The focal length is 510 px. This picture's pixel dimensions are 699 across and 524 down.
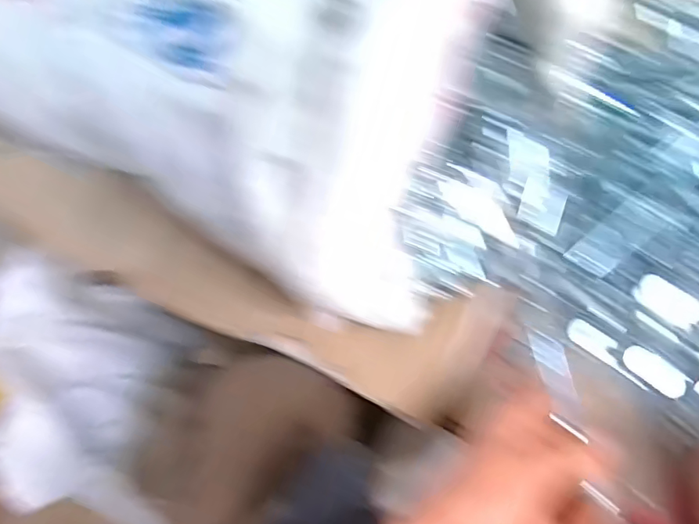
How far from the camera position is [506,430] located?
11.67 inches

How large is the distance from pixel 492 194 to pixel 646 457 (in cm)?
22.1

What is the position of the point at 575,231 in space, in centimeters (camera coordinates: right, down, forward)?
(18.3, -2.4, 42.0)

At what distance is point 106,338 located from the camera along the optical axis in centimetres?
61.2

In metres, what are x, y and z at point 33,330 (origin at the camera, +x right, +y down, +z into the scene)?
(-0.363, 0.079, 0.572)

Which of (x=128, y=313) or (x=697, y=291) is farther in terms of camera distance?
(x=128, y=313)

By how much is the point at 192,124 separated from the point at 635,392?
0.366 meters

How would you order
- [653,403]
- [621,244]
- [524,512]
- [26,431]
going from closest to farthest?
1. [524,512]
2. [653,403]
3. [621,244]
4. [26,431]

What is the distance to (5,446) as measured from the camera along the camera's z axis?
54.9 centimetres

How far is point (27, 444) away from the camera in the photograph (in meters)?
0.558

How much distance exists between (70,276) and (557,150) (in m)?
0.522

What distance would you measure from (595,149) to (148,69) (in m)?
0.355

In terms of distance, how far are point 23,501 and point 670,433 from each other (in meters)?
0.621

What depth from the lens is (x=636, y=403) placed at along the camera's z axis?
0.371 metres

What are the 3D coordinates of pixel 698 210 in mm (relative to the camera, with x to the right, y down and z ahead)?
(280, -40, 420)

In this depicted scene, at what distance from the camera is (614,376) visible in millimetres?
384

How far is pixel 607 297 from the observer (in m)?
0.404

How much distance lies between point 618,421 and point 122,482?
0.533m

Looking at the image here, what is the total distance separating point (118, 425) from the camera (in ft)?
1.981

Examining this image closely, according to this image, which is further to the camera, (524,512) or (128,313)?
(128,313)

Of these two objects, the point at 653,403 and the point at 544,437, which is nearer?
the point at 544,437

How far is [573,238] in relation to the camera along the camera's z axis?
42.0cm

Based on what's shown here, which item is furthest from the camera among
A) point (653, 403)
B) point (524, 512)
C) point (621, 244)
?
point (621, 244)
